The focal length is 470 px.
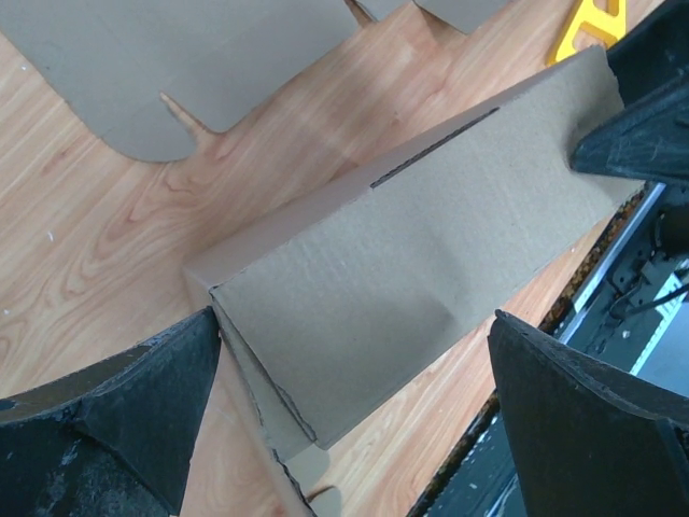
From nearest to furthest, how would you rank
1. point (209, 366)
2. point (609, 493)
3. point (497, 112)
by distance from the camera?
1. point (609, 493)
2. point (209, 366)
3. point (497, 112)

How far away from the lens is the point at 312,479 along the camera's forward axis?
16.96 inches

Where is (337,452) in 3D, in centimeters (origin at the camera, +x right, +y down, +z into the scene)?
(-0.6, 18.4, 43.7)

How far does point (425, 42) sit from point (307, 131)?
149mm

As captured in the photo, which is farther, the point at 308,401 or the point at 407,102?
the point at 407,102

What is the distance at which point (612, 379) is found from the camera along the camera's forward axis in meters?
0.089

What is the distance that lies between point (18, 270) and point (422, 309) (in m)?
0.338

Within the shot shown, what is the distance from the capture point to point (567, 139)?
6.89 inches

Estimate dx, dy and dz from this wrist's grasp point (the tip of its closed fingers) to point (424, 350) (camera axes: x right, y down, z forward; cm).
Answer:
(2.4, 1.2, 0.7)

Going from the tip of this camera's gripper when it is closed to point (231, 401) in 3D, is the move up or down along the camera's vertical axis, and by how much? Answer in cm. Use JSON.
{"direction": "down", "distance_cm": 10.5}

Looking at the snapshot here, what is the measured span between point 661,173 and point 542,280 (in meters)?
0.346

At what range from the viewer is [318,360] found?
0.144 meters

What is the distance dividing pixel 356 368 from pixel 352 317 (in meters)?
0.017

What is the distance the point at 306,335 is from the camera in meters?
0.143

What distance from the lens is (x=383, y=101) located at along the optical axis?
435 millimetres

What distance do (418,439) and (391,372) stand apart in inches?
13.62

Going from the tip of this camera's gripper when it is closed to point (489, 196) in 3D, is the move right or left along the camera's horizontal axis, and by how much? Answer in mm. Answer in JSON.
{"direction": "right", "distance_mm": 48}

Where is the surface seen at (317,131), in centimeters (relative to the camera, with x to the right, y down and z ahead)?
(-2.4, -11.3, 41.8)

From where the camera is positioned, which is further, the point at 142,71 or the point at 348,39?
the point at 348,39

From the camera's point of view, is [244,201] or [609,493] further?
[244,201]

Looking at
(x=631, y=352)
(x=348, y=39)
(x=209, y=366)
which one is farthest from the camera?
(x=631, y=352)

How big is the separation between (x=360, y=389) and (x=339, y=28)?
36.3cm

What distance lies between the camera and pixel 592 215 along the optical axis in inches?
7.05

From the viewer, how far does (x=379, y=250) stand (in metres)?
0.151

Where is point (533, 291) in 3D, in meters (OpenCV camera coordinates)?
(0.203, 0.035, 0.493)

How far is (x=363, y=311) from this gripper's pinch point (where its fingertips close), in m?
0.003

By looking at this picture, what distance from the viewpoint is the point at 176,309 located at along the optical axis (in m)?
0.390
